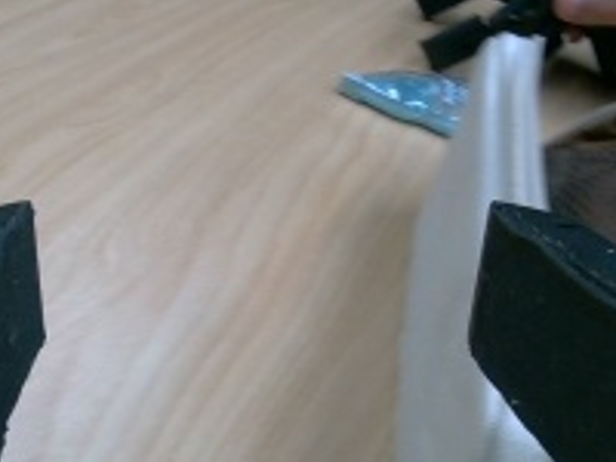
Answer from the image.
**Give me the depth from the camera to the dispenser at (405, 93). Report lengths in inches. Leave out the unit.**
16.2

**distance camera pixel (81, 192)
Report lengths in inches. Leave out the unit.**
11.8

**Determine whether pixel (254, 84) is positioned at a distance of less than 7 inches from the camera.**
no

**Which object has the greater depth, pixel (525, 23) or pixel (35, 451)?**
pixel (525, 23)

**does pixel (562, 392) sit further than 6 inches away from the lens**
no

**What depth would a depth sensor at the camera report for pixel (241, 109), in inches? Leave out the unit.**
15.1

